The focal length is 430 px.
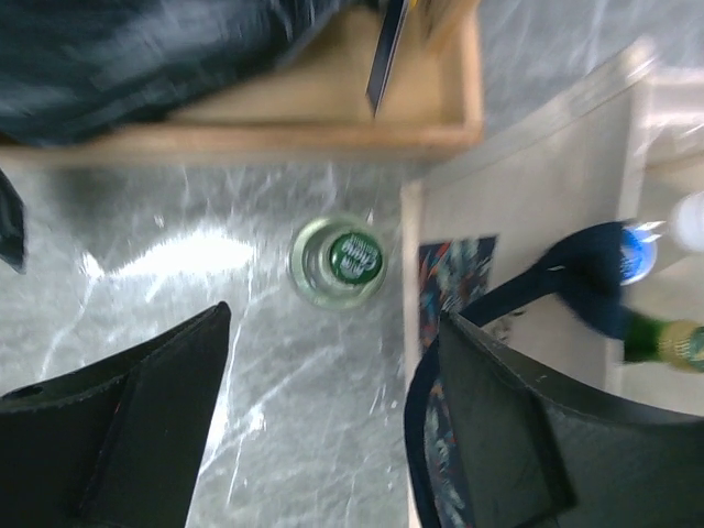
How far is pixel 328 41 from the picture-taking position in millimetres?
376

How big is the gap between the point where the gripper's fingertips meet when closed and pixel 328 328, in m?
0.23

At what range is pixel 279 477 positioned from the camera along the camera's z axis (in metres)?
0.37

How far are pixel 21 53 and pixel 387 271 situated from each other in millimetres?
302

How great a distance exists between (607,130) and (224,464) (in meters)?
0.36

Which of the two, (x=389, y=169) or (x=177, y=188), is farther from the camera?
(x=389, y=169)

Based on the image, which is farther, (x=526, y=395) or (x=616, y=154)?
(x=616, y=154)

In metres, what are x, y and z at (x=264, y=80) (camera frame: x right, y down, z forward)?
(-0.073, -0.159, 0.367)

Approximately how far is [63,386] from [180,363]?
1.19 inches

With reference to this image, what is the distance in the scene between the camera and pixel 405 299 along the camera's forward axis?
0.39 metres

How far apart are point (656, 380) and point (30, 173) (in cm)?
50.3

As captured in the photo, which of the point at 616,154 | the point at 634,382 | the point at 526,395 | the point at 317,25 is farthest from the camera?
the point at 634,382

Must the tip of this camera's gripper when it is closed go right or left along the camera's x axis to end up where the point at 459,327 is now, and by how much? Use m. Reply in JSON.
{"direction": "right", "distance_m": 0.037}

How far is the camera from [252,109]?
364 millimetres

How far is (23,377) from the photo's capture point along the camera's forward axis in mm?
336

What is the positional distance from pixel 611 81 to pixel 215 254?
303 millimetres

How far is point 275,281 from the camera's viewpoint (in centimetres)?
37.2

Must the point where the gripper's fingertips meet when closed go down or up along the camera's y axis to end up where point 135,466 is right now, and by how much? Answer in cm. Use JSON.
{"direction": "down", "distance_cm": 2.3}

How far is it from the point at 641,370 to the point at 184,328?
340 mm

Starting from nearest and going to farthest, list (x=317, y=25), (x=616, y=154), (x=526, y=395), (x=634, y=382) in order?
1. (x=526, y=395)
2. (x=616, y=154)
3. (x=317, y=25)
4. (x=634, y=382)

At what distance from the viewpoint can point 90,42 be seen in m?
0.13

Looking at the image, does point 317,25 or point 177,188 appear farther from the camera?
point 177,188

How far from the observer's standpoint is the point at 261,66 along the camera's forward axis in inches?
9.37

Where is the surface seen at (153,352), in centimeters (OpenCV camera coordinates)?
(-4.6, 2.0, 9.9)

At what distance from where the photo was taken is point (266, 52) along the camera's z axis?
0.22 m

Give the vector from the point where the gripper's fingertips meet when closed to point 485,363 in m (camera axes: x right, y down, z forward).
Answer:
(0.036, 0.004, -0.052)

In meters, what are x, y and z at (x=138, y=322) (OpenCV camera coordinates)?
(-0.174, 0.046, 0.352)
